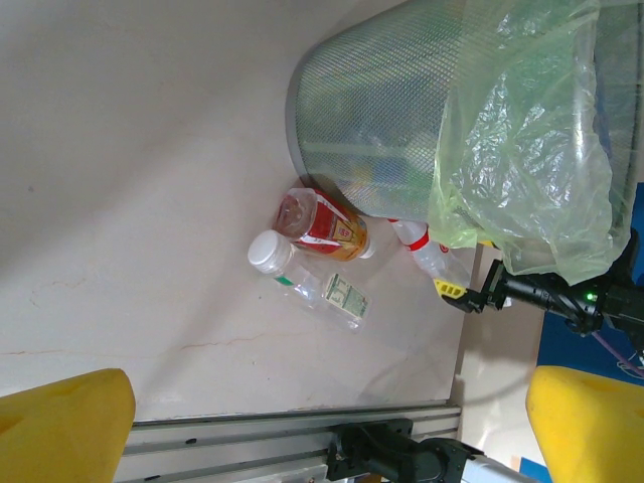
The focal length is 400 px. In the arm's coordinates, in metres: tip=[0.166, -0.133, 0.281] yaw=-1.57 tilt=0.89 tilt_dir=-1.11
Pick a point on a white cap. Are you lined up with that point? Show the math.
White cap: at (272, 249)
Going straight down, the gripper lands at: (46, 269)
Offset right in the picture ≈ 0.170 m
Offset up in the picture ≈ 0.002 m
Picture right, in the arm's axes = (cos(yaw), sin(yaw)) = (cos(-1.57), sin(-1.57)) = (0.001, -1.000)
Picture up, in the arm's axes = (-sin(yaw), cos(yaw)) = (1.000, 0.001)
Move = offset right · picture right + offset up · picture up = 0.170 · (0.001, -1.000) + 0.002 · (1.000, 0.001) = (0.002, -0.170) m
Goal = tip + move = (0.166, -0.133) + (0.002, -0.170) = (0.168, -0.303) m
Length of the move = √(0.002² + (-0.170)²) = 0.170 m
Lined up (within 0.02 m)? 0.170 ≥ 0.02, so no
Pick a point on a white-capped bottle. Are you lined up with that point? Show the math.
White-capped bottle: at (314, 281)
Going straight down, the gripper lands at: (46, 269)
Offset right in the picture ≈ 0.220 m
Offset up in the picture ≈ -0.035 m
Picture right, in the arm's axes = (cos(yaw), sin(yaw)) = (cos(-1.57), sin(-1.57)) = (0.001, -1.000)
Picture up, in the arm's axes = (-sin(yaw), cos(yaw)) = (1.000, 0.001)
Move = offset right · picture right + offset up · picture up = 0.220 · (0.001, -1.000) + (-0.035) · (1.000, 0.001) = (-0.035, -0.220) m
Goal = tip + move = (0.166, -0.133) + (-0.035, -0.220) = (0.131, -0.353) m
Length of the move = √((-0.035)² + (-0.220)²) = 0.223 m
Lined up (within 0.02 m)? 0.223 ≥ 0.02, so no
